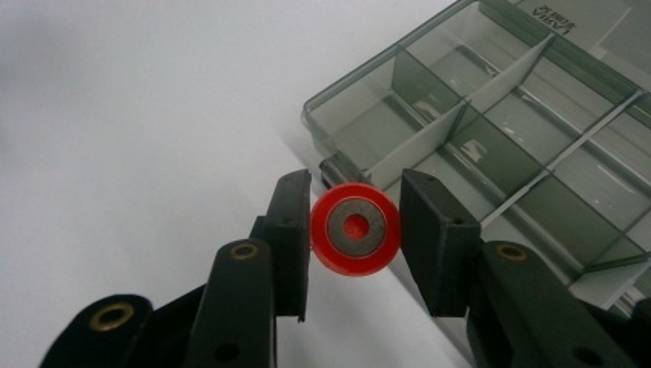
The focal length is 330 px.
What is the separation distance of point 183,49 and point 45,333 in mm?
194

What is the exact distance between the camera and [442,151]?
0.19 meters

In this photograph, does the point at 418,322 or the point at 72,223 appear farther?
the point at 72,223

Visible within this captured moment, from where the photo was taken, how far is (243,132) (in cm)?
21.2

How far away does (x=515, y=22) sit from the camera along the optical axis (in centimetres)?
18.7

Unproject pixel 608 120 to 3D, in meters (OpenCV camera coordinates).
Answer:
(0.129, -0.029, 0.150)

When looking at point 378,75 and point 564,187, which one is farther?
point 378,75

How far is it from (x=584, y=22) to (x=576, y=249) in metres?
0.16

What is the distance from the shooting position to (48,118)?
0.23 m

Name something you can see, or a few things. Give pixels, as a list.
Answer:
- compartment box [492,115]

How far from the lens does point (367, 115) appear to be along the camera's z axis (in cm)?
20.8

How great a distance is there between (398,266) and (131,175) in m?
0.17

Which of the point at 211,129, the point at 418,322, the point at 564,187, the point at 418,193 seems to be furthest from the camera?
the point at 211,129

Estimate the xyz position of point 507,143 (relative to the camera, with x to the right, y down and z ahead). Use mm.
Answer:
(85, -19, 154)

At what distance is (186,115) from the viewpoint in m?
0.22

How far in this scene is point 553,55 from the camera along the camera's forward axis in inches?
7.08

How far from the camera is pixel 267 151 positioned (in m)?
0.20
